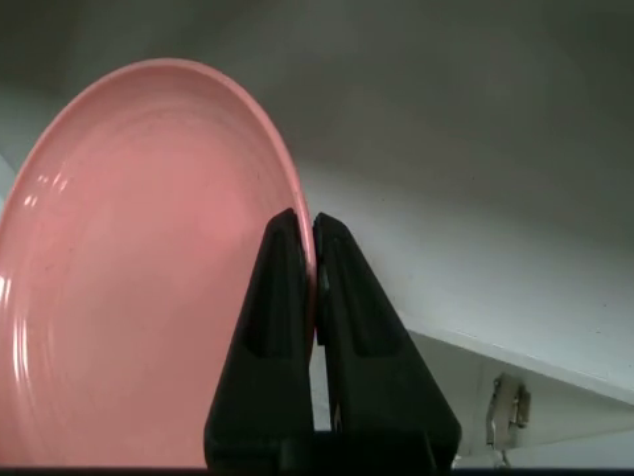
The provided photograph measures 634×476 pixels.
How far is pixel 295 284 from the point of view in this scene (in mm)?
93

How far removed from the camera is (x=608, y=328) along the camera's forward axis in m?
0.213

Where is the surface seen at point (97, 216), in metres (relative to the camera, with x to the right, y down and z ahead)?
(-0.090, -0.009, 0.169)

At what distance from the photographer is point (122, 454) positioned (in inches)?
5.60

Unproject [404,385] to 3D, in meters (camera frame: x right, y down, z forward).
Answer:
(0.015, 0.025, 0.073)

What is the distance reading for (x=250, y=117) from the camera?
0.409 feet

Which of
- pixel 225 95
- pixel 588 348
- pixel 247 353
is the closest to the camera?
pixel 247 353

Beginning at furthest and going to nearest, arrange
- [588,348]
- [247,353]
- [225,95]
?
[588,348] → [225,95] → [247,353]

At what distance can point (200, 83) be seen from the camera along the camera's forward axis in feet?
0.451

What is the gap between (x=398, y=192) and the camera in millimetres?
248

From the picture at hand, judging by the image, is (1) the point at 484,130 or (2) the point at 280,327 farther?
(1) the point at 484,130

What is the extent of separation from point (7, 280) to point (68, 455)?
0.252 ft

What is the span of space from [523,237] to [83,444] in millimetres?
223

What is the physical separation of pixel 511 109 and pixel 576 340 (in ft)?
0.457

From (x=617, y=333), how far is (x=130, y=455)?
21.6cm

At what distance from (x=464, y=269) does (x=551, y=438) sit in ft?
0.559

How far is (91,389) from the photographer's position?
0.509 ft

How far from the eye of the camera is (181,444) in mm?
134

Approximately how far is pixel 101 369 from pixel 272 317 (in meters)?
0.107

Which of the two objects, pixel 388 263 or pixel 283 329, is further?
pixel 388 263

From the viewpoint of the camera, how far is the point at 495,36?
299mm

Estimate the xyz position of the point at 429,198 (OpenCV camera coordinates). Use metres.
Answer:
(0.062, -0.021, 0.245)
